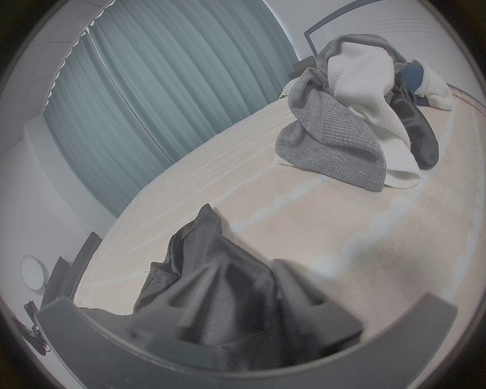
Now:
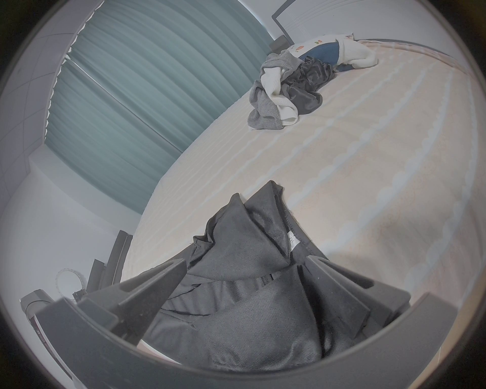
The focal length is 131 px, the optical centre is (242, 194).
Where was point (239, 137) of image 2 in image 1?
[250, 173]
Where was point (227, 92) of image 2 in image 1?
[238, 108]
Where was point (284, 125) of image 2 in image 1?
[386, 185]
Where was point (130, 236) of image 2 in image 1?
[100, 240]
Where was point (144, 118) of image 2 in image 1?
[142, 116]
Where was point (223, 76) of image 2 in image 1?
[237, 89]
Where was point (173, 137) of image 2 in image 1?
[168, 145]
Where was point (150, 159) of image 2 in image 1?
[138, 163]
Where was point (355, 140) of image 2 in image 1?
out of view
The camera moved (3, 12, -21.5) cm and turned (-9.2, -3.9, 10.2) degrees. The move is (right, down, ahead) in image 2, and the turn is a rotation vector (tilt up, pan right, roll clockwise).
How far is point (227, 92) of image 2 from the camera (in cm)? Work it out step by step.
Match in image 1: (238, 108)
Lens distortion: too large to triangulate
Estimated depth ~ 124.2 cm
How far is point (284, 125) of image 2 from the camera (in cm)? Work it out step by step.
Match in image 1: (386, 185)
Lens distortion: too large to triangulate
Estimated depth ~ 28.6 cm
